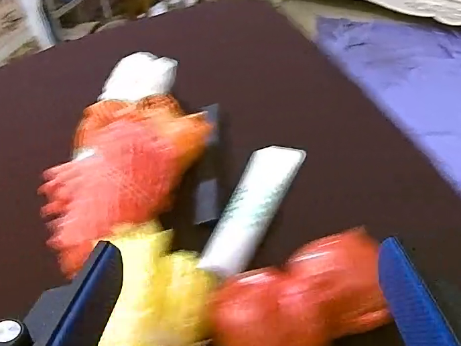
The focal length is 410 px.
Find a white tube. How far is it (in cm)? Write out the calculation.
Pixel: (271, 169)
Opposite edges: (230, 198), (272, 220)
Size in pixels = √((272 - 230)² + (220 - 198)²) = 47 px
Physical size ≈ 2.4 cm
Depth = focal length × physical size / size in pixels = 410 × 2.4 / 47 = 20.9 cm
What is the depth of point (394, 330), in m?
0.157
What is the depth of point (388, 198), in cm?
21.0
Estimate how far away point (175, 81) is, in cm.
31.3
